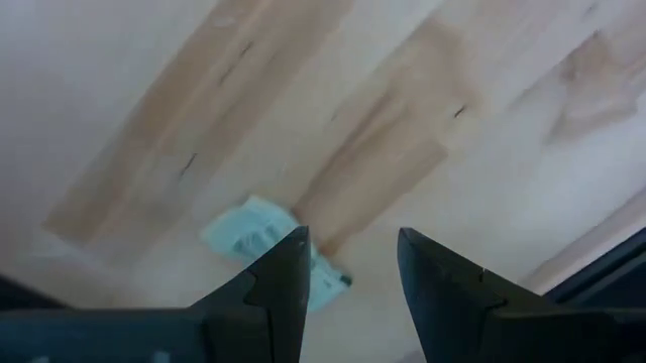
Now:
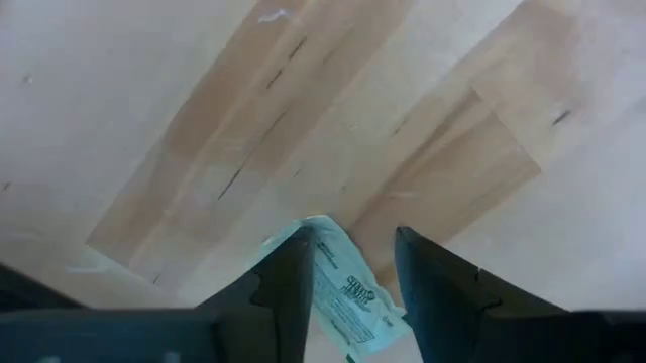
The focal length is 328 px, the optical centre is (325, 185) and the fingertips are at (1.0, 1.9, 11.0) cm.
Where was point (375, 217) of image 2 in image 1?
[315, 197]
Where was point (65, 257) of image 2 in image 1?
[20, 243]
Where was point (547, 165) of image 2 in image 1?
[453, 152]
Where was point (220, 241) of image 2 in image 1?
[176, 221]
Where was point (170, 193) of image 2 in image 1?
[129, 177]
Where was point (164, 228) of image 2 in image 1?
[122, 210]
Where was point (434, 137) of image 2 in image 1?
[363, 125]
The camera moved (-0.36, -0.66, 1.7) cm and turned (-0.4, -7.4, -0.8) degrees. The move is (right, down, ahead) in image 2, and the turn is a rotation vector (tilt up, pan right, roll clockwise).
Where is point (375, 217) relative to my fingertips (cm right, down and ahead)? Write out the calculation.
In image 1: (315, 197)
Lens distortion: small
With the camera's turn undone = (315, 197) rotated by (0.4, 7.4, 0.8) degrees = (357, 195)
Disparity in y = 195 - 217 = -22 px
Pixels from centre = 195 - 185 = 10 px
Depth = (focal length × move down - pixels from centre × move ahead) / disparity = (328 × (-0.66) - 10 × 1.7) / (-22) = (-216.48 - 17) / (-22) = -233.48 / (-22) = 10.6 cm
Right of the camera = (x - centre x) × depth / focal length = (375 - 325) × 10.6 / 328 = 1.6 cm
Down from the camera = (y - centre y) × depth / focal length = (217 - 185) × 10.6 / 328 = 1.0 cm
Offset = (right, down, depth) - fingertips = (1.6, 1.0, 10.6) - (1.0, 1.9, 11.0) = (0.6, -0.9, -0.4) cm
Would closing now pinch that exact spot? yes
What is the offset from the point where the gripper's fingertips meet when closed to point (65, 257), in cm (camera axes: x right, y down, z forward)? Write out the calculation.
In image 1: (20, 243)
Lens distortion: small
With the camera's turn undone = (20, 243) rotated by (0.4, 7.4, 0.8) degrees = (90, 231)
Disparity in y = 231 - 257 = -26 px
Pixels from centre = 231 - 185 = 46 px
Depth = (focal length × move down - pixels from centre × move ahead) / disparity = (328 × (-0.66) - 46 × 1.7) / (-26) = (-216.48 - 78.2) / (-26) = -294.68 / (-26) = 11.3 cm
Right of the camera = (x - centre x) × depth / focal length = (65 - 325) × 11.3 / 328 = -9.0 cm
Down from the camera = (y - centre y) × depth / focal length = (257 - 185) × 11.3 / 328 = 2.5 cm
Offset = (right, down, depth) - fingertips = (-9.0, 2.5, 11.3) - (1.0, 1.9, 11.0) = (-10.0, 0.6, 0.3) cm
Would closing now pinch that exact spot? no
